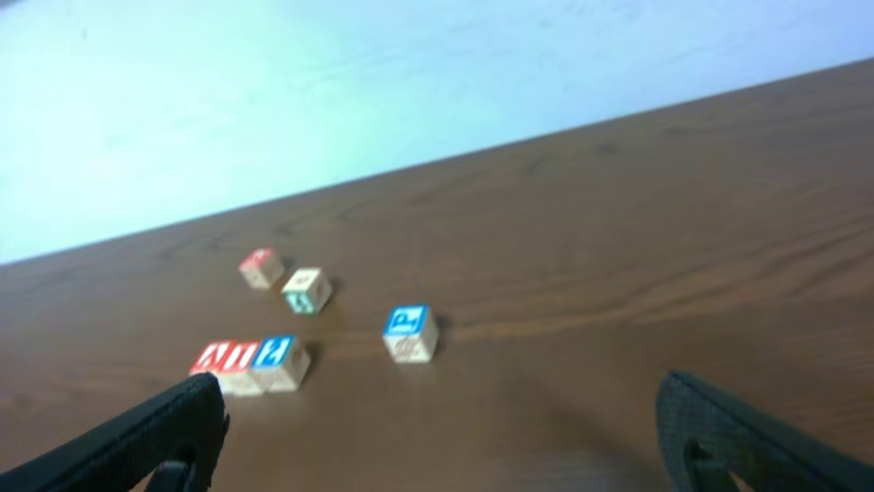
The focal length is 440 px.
[request] If I wanted my jaws lined up with the cube near column 280, row 364, how far would I slide sideways?
A. left by 12 cm
B. right by 12 cm
[reply] A
[request] What's the approach distance from the fingertips to the block near column 411, row 328?
A. 4 cm
B. 6 cm
C. 11 cm
D. 20 cm
[reply] D
[request] I'm aiming for the block near column 411, row 328: left or right from here?
A. right
B. left
[reply] B
[request] how far do I still have to push forward to be even with the cube near column 280, row 364
A. 13 cm
B. 29 cm
C. 19 cm
[reply] C
